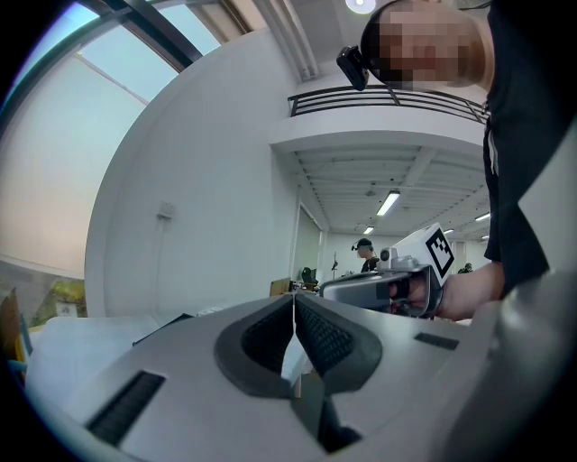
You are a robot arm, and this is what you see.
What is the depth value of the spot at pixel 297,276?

around 3.172 meters

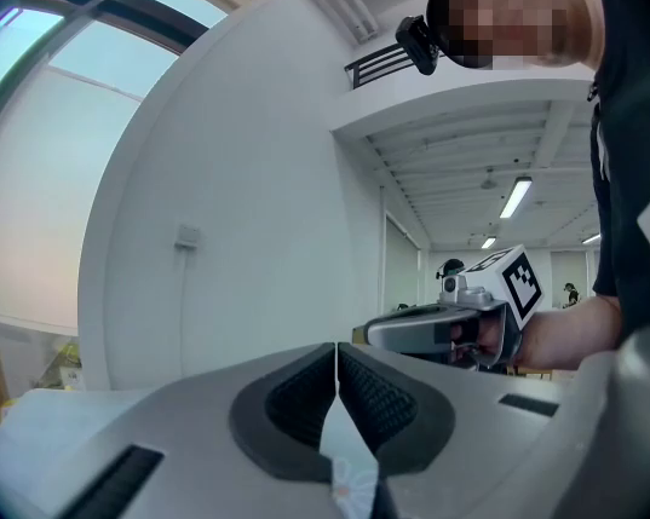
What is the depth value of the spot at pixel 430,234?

around 4.145 meters

